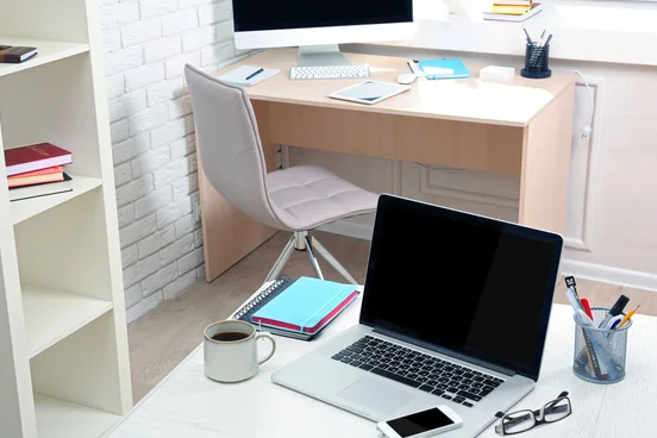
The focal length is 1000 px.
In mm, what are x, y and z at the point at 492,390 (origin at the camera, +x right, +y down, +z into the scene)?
(259, 273, 1578)

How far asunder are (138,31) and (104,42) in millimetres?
162

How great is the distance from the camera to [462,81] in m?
3.31

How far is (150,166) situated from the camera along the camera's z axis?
3.28 metres

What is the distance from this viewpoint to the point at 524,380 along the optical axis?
5.25ft

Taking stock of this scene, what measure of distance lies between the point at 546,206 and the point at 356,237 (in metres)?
0.96

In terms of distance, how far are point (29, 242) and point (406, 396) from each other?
1.33 m

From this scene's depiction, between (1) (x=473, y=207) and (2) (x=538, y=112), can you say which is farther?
(1) (x=473, y=207)

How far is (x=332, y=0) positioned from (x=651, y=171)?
48.8 inches

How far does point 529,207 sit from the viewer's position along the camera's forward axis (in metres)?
3.09

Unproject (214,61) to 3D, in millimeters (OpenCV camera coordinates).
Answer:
(-403, -559, 3525)

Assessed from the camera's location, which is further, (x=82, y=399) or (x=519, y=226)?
(x=82, y=399)

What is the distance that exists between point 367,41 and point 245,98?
2.71ft

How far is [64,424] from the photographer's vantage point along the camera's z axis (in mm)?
2549

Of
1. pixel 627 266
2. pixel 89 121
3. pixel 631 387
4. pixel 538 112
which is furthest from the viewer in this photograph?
pixel 627 266

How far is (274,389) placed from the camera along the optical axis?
1.60m

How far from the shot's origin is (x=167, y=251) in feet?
11.3

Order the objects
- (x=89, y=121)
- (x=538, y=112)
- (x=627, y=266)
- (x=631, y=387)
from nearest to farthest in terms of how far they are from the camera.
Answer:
(x=631, y=387)
(x=89, y=121)
(x=538, y=112)
(x=627, y=266)

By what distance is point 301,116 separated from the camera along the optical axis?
378cm

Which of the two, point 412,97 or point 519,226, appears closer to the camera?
point 519,226

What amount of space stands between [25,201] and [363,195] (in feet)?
4.14

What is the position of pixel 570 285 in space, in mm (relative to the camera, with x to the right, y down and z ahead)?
(411, 112, 1693)

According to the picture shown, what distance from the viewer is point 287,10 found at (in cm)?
344
